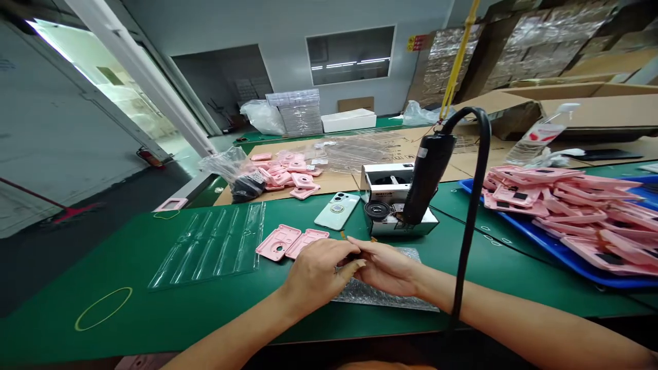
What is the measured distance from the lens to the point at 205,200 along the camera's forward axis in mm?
684

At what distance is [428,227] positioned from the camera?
1.133 ft

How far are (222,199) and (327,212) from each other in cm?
40.6

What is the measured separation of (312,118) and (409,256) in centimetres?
115.6

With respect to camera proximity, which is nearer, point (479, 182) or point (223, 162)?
point (479, 182)

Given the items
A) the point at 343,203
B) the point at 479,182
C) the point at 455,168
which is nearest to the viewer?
the point at 479,182

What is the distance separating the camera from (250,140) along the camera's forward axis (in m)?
1.314

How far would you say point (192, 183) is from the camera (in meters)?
0.777

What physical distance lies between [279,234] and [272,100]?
106.2 cm

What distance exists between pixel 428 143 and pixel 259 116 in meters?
1.316

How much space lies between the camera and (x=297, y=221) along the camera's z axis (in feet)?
1.444

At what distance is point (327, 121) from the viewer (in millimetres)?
1130

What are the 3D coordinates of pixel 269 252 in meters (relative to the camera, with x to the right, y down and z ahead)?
(-0.123, 0.196, 0.367)

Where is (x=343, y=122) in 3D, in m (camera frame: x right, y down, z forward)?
(0.144, -0.612, 1.124)

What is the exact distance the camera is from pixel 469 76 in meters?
3.545

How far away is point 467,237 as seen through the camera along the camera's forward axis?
0.166 m

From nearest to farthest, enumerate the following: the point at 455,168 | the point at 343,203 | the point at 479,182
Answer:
the point at 479,182 < the point at 343,203 < the point at 455,168

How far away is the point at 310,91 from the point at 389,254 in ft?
3.874

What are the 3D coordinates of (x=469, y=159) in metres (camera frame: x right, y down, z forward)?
(0.600, -0.155, 0.651)

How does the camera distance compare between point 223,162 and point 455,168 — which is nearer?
point 223,162

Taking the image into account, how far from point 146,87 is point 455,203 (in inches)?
45.07

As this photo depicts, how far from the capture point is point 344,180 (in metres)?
0.590
